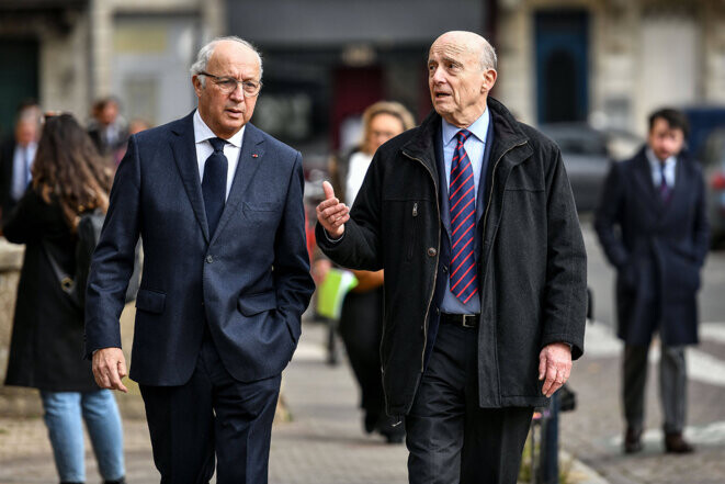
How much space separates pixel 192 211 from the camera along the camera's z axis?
274 inches

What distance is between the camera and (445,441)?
23.1 ft

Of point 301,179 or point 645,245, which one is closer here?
point 301,179

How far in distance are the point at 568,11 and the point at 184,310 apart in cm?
3468

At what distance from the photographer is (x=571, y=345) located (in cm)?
699

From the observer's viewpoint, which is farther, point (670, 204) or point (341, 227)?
point (670, 204)

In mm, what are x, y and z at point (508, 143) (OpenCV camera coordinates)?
(493, -333, 7097)

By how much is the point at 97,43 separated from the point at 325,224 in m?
32.4

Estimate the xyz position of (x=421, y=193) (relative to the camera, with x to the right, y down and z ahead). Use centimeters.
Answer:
(20, -16, 713)

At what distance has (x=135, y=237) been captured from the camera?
7.10m

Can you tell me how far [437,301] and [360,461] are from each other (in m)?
4.46

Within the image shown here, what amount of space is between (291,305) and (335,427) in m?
5.93

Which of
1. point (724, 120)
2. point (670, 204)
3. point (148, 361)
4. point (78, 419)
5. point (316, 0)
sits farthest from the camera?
point (316, 0)

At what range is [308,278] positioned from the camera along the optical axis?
7.27 metres

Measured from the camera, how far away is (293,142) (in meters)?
40.6

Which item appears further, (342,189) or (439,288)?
(342,189)

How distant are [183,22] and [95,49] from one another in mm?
1710

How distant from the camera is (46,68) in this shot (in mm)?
38741

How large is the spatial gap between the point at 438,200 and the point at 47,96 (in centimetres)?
3235

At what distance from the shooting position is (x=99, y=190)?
30.7ft

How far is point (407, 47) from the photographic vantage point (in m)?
40.6

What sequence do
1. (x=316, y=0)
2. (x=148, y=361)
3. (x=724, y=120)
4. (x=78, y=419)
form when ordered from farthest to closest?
(x=316, y=0) → (x=724, y=120) → (x=78, y=419) → (x=148, y=361)

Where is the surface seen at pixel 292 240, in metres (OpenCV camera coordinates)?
(-0.24, 0.00, 7.18)
